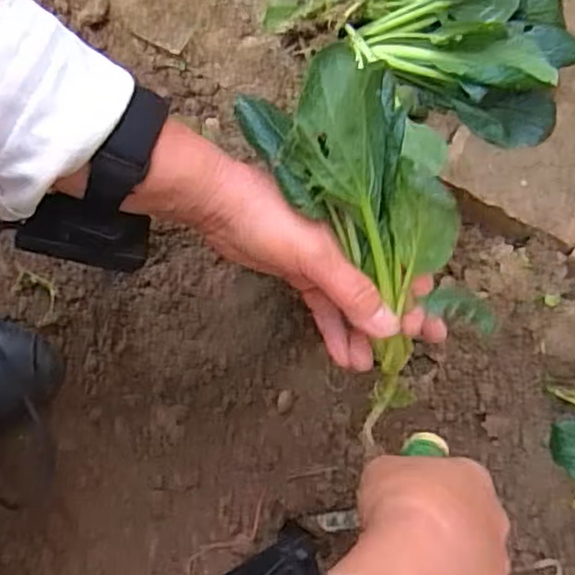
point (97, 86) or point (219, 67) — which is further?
point (219, 67)

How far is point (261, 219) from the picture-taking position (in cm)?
34.5

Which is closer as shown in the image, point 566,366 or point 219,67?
point 566,366

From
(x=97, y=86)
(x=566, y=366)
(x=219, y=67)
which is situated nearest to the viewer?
(x=97, y=86)

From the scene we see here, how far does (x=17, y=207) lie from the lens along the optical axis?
33.3 cm

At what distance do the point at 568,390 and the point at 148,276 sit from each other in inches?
13.11

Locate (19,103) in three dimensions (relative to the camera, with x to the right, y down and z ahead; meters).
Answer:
(-0.123, -0.085, 0.301)

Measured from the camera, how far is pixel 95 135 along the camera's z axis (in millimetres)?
315

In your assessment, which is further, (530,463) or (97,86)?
(530,463)

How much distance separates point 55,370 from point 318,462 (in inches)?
8.28

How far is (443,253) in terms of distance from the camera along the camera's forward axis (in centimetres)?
32.8

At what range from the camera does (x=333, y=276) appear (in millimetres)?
345

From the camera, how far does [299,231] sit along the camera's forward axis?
0.34 metres

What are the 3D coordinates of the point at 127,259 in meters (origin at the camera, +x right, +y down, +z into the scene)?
(-0.089, -0.017, 0.379)

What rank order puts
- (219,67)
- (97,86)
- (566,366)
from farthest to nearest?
1. (219,67)
2. (566,366)
3. (97,86)

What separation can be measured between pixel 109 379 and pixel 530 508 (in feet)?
1.07

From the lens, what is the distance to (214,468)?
518 mm

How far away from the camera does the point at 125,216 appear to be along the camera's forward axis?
14.52 inches

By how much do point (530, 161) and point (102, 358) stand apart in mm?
362

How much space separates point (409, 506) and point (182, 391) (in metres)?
0.27

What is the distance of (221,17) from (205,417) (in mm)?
332

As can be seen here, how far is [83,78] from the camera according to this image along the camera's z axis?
0.32m

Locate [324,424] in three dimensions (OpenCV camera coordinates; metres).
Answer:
(0.028, 0.100, 0.522)
